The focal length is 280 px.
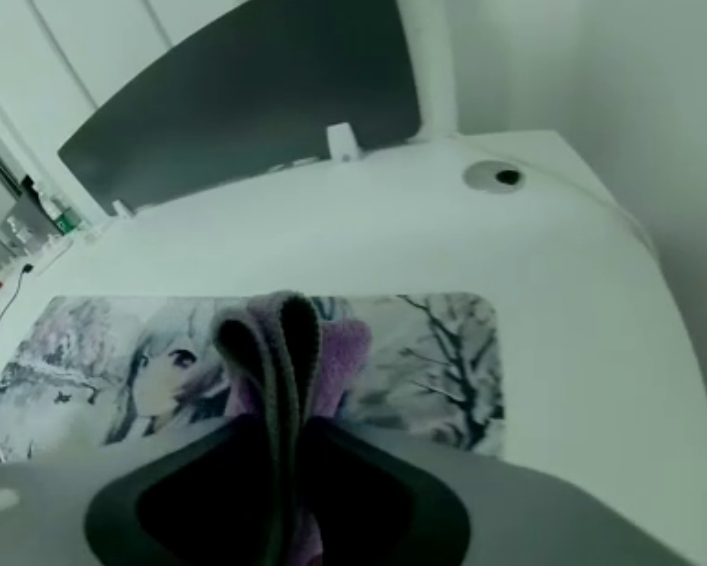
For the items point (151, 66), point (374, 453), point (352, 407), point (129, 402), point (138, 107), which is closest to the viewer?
point (374, 453)

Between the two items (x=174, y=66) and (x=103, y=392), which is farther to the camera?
(x=174, y=66)

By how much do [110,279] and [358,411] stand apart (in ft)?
1.556

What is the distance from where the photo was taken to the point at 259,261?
0.291 meters

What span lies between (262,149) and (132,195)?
38.4 cm

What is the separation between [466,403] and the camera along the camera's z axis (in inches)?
6.18

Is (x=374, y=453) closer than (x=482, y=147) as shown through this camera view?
Yes

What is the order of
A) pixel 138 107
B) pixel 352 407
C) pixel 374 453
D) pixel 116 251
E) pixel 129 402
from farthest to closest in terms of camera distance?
pixel 116 251
pixel 138 107
pixel 129 402
pixel 352 407
pixel 374 453

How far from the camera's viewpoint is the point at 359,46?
27.9 cm

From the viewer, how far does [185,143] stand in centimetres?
39.8

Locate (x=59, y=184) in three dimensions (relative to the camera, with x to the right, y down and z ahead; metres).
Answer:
(-1.039, -0.374, 0.614)

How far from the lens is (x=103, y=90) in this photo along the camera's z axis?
40.0 cm

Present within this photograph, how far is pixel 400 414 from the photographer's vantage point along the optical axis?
0.160 meters

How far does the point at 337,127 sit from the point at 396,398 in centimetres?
35.3

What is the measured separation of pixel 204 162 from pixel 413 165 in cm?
36.1

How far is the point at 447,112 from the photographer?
358mm

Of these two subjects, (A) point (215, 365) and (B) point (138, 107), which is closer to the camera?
(A) point (215, 365)

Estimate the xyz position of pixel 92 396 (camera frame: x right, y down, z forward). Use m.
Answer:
(-0.276, 0.130, 0.204)

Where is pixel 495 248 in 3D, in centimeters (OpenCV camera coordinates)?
(12.0, -2.8, 23.0)

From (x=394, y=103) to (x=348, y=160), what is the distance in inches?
4.07

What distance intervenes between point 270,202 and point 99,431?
354mm

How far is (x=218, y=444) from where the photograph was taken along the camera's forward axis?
0.225 feet

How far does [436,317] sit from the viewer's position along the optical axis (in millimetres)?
200
